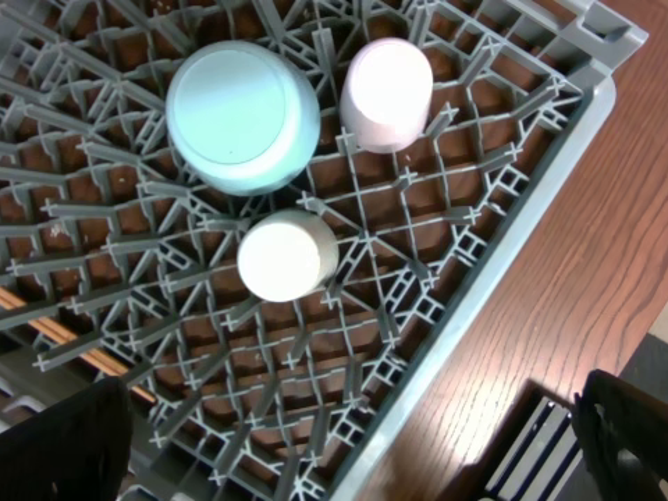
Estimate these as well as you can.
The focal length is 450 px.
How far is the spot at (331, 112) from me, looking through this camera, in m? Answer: 0.396 metres
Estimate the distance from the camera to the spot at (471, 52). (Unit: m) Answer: 0.391 metres
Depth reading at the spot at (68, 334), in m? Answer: 0.422 metres
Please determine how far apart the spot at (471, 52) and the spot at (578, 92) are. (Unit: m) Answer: 0.097 metres
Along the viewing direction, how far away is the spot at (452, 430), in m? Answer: 0.425 metres
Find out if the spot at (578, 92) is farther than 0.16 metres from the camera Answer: yes
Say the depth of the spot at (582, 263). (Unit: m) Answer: 0.408 metres
